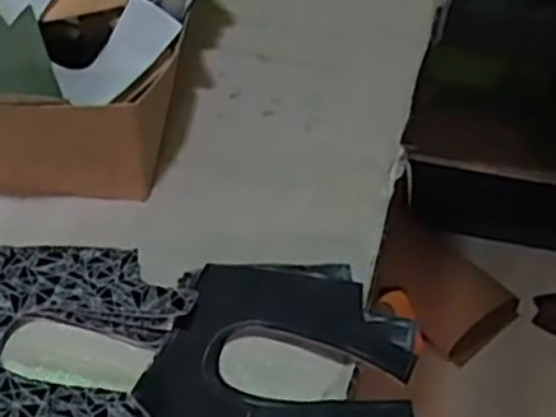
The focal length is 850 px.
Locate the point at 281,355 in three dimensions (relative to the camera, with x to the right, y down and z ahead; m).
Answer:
(0.002, 0.114, 0.659)

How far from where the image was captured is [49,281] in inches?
26.73

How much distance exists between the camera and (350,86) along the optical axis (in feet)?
2.805

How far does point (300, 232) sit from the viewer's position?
750 millimetres

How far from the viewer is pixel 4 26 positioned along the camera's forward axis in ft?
2.416

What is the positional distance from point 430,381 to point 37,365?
93.9 centimetres

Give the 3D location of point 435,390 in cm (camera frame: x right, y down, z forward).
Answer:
(26.1, 30.4, 143.9)

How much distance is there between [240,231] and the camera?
0.755m

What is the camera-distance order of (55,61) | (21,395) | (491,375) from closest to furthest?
(21,395)
(55,61)
(491,375)

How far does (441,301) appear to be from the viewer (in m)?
1.553

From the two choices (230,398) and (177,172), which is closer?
(230,398)

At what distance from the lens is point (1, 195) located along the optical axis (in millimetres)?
770

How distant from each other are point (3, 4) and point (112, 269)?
0.259 metres

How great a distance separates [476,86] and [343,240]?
2.442 feet

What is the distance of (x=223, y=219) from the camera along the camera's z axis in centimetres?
76.1

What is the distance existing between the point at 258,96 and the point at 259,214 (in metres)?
0.164

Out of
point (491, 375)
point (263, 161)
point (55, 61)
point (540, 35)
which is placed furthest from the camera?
point (491, 375)

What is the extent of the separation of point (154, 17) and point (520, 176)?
3.135 ft

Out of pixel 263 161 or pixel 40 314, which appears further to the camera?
pixel 263 161

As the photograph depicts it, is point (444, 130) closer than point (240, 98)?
No

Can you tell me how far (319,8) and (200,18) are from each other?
145 millimetres

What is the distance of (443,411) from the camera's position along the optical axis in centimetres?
140.9

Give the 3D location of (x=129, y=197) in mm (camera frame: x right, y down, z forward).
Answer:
(-134, -10, 761)
